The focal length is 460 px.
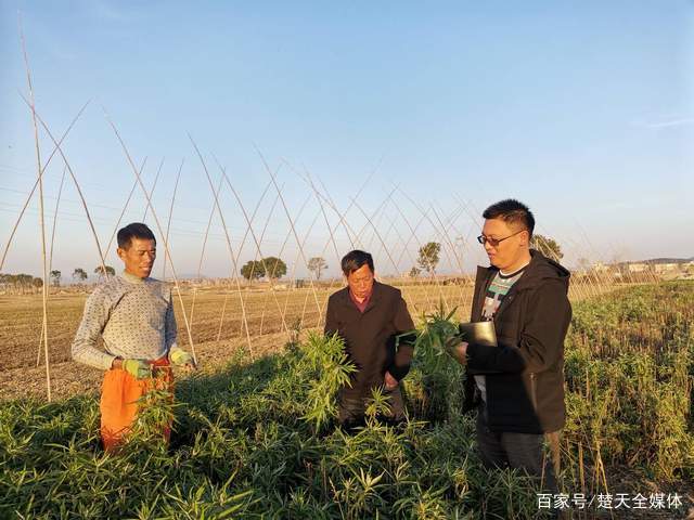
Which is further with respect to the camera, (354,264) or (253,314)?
(253,314)

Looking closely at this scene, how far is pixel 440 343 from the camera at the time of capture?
2.10 metres

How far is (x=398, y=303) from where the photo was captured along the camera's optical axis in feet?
11.1

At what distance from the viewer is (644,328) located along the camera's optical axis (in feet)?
29.1

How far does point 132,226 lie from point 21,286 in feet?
177

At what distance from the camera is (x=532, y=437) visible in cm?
218

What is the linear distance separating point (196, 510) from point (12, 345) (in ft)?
41.1

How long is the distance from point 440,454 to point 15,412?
260 cm

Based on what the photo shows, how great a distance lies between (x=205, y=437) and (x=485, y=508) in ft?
5.76

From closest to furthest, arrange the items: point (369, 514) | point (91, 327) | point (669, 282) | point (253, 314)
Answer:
1. point (369, 514)
2. point (91, 327)
3. point (253, 314)
4. point (669, 282)

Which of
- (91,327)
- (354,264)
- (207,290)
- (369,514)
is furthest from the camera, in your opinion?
(207,290)

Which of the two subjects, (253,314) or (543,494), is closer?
(543,494)

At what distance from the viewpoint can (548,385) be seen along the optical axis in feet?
7.10

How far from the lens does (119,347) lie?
2559mm

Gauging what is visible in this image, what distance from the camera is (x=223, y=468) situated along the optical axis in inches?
93.4

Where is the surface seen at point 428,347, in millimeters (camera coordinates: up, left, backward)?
(-412, -386, -2189)

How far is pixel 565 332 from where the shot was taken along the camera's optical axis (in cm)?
213

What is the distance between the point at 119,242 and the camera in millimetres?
2582

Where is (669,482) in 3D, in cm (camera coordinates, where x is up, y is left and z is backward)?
(-159, -230, -331)

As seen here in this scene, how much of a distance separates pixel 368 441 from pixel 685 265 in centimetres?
7018

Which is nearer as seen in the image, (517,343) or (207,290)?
(517,343)

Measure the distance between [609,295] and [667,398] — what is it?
19975mm

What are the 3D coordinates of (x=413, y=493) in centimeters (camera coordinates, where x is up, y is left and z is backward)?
(-94, -27, -186)
